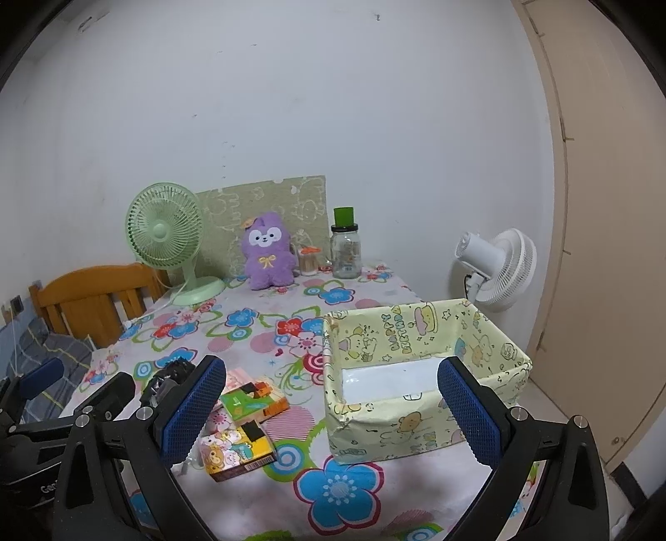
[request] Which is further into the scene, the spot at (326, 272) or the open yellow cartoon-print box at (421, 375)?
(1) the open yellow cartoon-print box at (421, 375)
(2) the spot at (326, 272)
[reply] 2
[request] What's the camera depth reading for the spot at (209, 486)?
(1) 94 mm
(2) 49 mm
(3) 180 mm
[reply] 3
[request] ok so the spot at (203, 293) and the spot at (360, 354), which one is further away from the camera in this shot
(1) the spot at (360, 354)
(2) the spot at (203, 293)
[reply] 2
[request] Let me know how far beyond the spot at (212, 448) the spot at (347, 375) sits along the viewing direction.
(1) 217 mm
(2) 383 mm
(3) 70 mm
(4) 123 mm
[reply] 4
